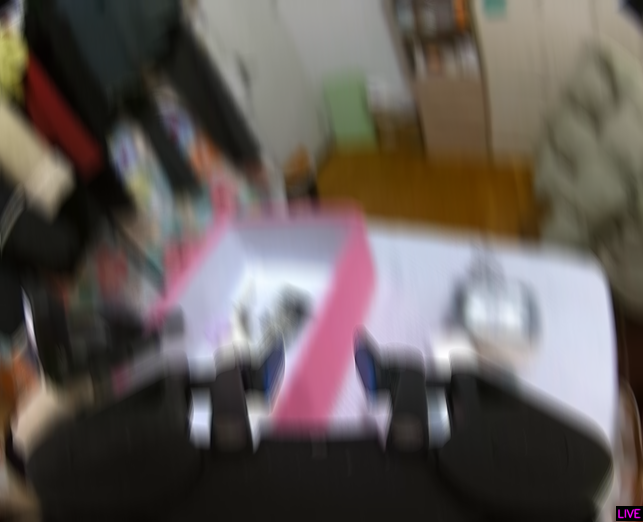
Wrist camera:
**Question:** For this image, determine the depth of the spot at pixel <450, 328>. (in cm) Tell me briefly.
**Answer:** About 26.3 centimeters.

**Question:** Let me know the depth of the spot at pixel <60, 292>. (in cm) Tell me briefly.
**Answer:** Maybe 62.7 centimeters.

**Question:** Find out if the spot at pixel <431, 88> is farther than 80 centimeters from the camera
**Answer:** Yep

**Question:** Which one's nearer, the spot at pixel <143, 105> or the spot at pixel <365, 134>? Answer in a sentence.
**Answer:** The nearer one is the spot at pixel <143, 105>.

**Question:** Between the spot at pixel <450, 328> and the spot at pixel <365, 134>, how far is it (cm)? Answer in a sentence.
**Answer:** My estimate is 227.1 centimeters.

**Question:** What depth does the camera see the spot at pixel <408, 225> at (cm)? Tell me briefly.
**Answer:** Depth: 145.9 centimeters.

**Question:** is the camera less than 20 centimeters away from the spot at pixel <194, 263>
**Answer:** Nope

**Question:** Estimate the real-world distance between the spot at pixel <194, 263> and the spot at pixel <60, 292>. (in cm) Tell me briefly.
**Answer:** ~64.2 centimeters

